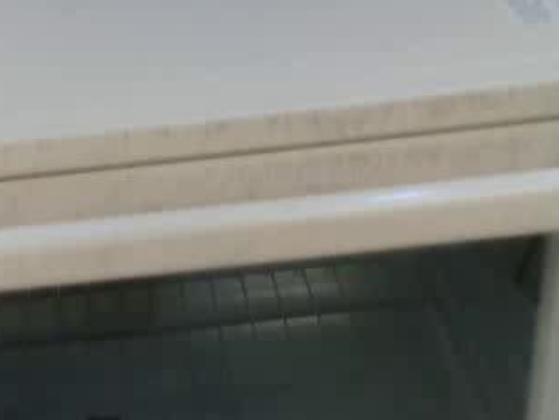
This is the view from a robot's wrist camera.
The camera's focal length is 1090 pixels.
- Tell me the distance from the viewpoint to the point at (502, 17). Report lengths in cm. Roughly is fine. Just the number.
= 53
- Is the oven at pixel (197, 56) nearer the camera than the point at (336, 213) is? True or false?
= false
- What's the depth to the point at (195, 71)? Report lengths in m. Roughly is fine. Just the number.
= 0.50
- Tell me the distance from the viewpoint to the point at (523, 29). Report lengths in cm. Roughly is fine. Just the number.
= 52
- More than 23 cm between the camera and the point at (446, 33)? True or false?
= true
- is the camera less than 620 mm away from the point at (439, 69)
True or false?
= true
